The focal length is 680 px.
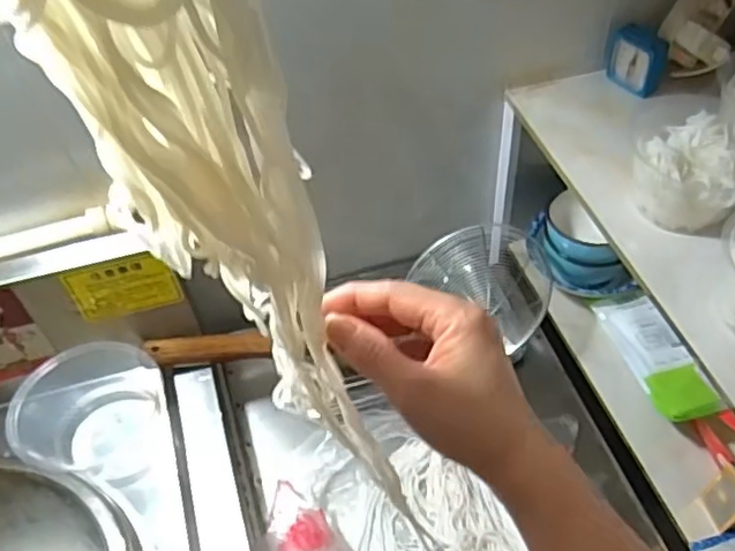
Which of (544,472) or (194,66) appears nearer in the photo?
(194,66)

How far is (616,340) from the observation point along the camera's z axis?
809 millimetres

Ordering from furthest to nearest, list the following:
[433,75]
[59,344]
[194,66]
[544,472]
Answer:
[433,75]
[59,344]
[544,472]
[194,66]

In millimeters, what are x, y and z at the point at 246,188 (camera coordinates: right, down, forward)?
(-41, -30, 253)

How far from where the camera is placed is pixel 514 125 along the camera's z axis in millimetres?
824

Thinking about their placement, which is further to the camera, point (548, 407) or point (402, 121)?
point (402, 121)

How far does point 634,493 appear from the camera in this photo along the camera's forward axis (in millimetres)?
710

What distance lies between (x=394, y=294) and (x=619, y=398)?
553 millimetres

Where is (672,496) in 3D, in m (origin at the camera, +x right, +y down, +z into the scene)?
(0.341, 0.246, 0.694)

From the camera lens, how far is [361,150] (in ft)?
3.28

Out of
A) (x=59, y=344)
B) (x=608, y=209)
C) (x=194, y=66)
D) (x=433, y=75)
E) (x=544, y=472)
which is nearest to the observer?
(x=194, y=66)

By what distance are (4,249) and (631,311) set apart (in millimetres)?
687

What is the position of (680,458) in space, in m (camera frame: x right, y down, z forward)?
(0.358, 0.208, 0.713)

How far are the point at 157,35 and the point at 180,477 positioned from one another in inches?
22.77

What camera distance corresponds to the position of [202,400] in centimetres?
75.4

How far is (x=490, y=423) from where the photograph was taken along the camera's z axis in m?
0.30

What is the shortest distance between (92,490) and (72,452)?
0.07 meters

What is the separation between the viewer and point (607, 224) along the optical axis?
2.125 feet

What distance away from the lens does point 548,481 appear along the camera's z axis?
0.29 m

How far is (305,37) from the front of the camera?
3.193ft

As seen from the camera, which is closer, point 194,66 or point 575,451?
point 194,66

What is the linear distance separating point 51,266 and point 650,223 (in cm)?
57.7

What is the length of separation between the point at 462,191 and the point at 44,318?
52.2cm
